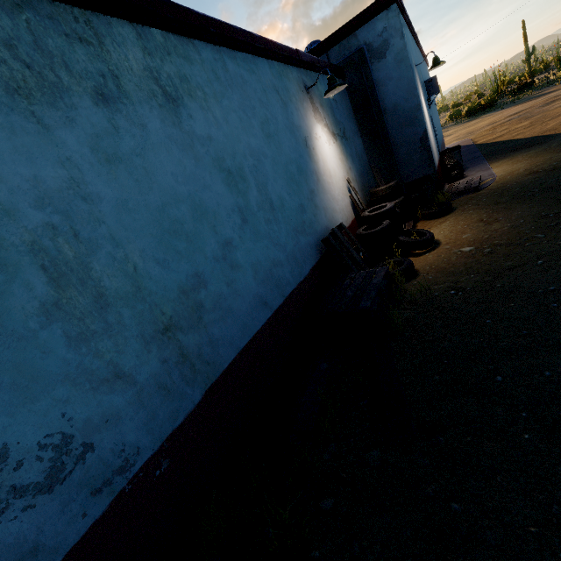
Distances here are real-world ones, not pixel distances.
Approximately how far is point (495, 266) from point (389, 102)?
5804 millimetres

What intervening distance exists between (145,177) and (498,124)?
2311 cm

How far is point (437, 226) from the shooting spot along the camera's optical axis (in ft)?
20.1

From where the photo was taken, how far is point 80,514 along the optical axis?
1.67 metres

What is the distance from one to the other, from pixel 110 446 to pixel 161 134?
2.56m

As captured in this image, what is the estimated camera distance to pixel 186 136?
112 inches

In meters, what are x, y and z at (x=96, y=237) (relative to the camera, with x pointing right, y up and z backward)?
(-1.31, 0.31, -2.01)

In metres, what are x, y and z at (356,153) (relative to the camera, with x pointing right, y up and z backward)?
(2.02, 3.38, -7.48)

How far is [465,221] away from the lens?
5668 millimetres

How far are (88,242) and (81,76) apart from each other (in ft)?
4.22

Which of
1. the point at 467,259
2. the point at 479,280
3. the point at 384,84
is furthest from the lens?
the point at 384,84

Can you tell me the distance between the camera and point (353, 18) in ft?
22.8

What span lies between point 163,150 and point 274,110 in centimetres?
251

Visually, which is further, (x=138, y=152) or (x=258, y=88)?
(x=258, y=88)

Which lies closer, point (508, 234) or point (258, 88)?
point (258, 88)

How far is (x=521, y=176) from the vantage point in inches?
274

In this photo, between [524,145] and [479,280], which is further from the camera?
[524,145]

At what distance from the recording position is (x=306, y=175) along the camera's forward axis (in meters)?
4.86

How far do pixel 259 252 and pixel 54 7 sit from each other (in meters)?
2.57

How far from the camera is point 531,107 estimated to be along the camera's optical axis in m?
18.8

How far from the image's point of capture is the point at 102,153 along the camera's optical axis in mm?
2143

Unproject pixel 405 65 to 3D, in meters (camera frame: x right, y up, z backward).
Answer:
(3.11, 5.36, -6.98)

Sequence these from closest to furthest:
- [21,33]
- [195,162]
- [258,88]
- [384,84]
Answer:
1. [21,33]
2. [195,162]
3. [258,88]
4. [384,84]
